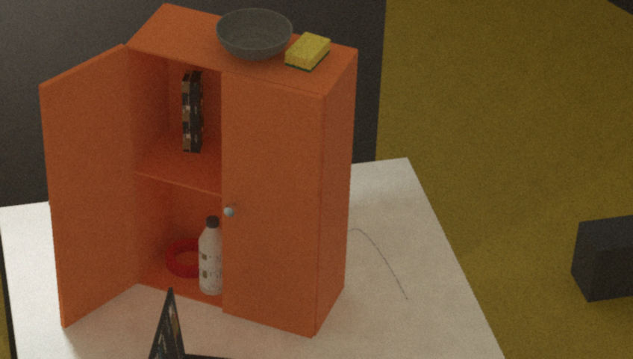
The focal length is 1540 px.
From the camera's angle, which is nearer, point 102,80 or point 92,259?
point 102,80

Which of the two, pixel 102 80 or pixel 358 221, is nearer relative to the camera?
pixel 102 80

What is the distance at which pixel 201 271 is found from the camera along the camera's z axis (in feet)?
11.217

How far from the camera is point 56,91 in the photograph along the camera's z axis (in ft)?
9.831

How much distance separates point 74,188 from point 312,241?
500 millimetres

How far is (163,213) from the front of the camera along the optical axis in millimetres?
3504

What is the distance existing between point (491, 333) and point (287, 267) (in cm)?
48.8

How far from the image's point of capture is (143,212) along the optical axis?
11.127 feet

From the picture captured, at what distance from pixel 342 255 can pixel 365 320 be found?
0.152 m

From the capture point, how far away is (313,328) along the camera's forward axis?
3.338 metres

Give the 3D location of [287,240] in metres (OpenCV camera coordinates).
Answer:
(-0.060, 0.126, 3.208)

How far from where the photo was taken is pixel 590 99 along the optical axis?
218.70 inches

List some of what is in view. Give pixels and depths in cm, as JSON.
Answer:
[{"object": "bottle", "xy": [210, 257], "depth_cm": 337.8}, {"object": "box", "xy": [192, 111], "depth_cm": 327.0}]

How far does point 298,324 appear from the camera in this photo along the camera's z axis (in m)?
3.337

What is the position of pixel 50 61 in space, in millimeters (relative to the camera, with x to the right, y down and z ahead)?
(-656, -290, 3808)

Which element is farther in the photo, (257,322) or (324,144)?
(257,322)

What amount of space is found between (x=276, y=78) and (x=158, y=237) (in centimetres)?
66.1

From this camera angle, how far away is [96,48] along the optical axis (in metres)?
3.817
